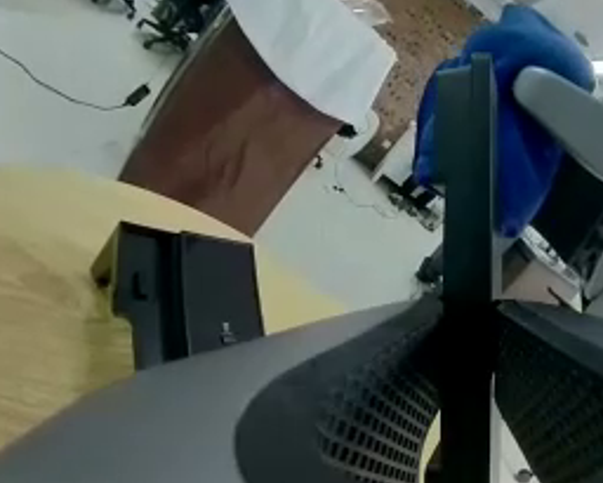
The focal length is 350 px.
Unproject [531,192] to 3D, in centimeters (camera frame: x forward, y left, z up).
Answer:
(15.4, -11.3, 2.0)

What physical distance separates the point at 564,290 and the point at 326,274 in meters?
1.46

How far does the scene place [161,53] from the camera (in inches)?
113.70

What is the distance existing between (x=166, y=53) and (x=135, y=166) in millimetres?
2493

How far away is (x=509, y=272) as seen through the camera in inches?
80.58

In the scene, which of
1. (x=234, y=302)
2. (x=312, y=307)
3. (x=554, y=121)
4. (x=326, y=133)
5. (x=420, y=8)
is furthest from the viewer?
(x=420, y=8)

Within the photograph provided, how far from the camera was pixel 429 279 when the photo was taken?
2.70 meters

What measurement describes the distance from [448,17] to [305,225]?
125.72 inches

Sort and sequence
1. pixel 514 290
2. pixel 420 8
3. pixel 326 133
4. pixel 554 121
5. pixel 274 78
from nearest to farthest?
pixel 554 121, pixel 274 78, pixel 326 133, pixel 514 290, pixel 420 8

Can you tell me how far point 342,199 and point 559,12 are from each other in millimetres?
3148

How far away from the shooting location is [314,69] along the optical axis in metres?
0.80

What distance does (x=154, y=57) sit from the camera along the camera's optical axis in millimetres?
2758

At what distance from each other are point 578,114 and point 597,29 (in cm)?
406.9

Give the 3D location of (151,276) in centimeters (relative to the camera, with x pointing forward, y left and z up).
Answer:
(30.1, 11.6, -3.0)

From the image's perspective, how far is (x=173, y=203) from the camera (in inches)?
19.70

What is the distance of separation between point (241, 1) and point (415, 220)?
3.41 m

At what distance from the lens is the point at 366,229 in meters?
3.06

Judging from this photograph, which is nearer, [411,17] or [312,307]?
[312,307]

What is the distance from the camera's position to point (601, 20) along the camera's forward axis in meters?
2.10

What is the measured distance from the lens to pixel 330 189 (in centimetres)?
323.1

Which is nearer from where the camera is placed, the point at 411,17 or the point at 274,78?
the point at 274,78

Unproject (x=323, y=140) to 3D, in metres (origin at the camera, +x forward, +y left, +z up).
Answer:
(0.977, -0.051, 0.274)

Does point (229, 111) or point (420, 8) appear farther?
point (420, 8)
